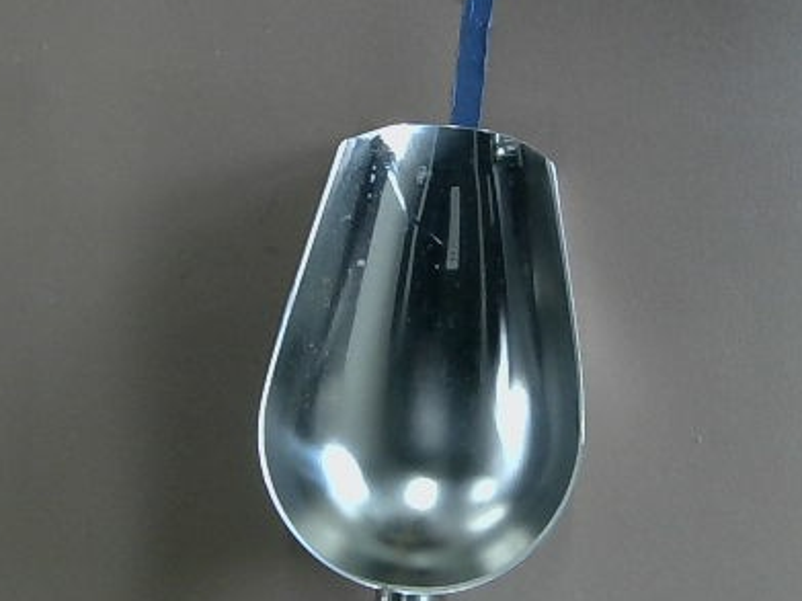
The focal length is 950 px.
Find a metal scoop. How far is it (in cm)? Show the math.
Location: (421, 386)
Edge pixels: (261, 439), (581, 439)
Apparent size = 581 − 261 = 320 px
Actual size ≈ 9.7 cm
Depth = focal length × actual size / apparent size = 950 × 9.7 / 320 = 28.8 cm
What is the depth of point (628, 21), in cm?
31.7
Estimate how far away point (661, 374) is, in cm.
31.4
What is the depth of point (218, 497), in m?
0.33
